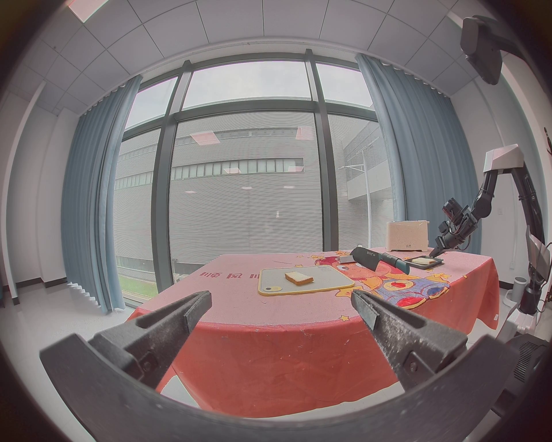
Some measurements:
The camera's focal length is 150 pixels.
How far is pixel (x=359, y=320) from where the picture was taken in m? 0.20 m
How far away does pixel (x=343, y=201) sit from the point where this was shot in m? 1.19 m
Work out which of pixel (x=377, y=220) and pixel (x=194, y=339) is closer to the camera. pixel (x=194, y=339)
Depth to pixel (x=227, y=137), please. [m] 1.22 m
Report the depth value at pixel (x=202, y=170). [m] 1.22 m
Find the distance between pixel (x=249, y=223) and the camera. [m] 1.22 m
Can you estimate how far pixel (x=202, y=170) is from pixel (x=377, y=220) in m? 1.64 m
